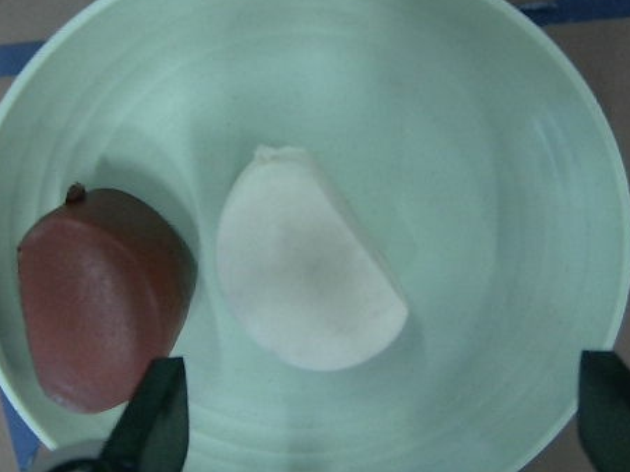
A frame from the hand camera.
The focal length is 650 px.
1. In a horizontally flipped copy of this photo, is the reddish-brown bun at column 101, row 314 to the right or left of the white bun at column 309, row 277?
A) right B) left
A
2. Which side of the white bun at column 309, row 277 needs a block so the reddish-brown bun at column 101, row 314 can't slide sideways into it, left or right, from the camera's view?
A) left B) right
A
